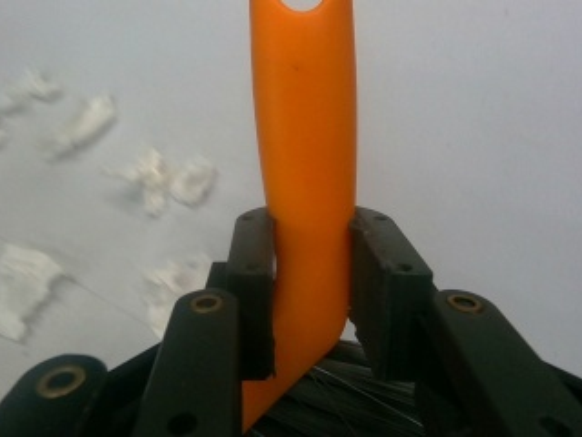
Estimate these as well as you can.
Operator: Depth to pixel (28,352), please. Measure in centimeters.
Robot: About 22.0 centimeters.
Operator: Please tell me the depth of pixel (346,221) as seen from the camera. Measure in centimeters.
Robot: About 9.7 centimeters.
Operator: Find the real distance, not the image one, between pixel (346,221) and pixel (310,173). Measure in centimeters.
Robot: Around 1.6 centimeters.
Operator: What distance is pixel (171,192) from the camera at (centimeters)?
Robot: It's roughly 24.1 centimeters from the lens.
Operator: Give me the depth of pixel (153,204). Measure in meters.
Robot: I'd say 0.241 meters.
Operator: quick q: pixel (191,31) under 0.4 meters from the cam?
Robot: yes
